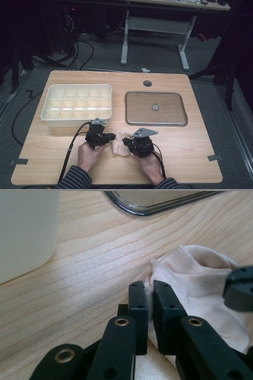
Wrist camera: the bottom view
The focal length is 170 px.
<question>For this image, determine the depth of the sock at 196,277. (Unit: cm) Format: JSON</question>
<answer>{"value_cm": 12.6}</answer>
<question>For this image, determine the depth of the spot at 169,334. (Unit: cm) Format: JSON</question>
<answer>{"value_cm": 7.6}</answer>
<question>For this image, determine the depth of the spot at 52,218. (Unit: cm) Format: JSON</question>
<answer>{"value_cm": 8.7}</answer>
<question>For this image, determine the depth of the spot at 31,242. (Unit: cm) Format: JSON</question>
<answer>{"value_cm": 8.8}</answer>
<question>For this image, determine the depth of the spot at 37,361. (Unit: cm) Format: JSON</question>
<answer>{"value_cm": 9.6}</answer>
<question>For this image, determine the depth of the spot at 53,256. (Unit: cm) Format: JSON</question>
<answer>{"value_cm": 12.5}</answer>
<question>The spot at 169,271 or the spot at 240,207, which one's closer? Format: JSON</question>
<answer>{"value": "spot at 169,271"}</answer>
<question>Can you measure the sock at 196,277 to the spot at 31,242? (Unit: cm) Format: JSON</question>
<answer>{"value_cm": 10.9}</answer>
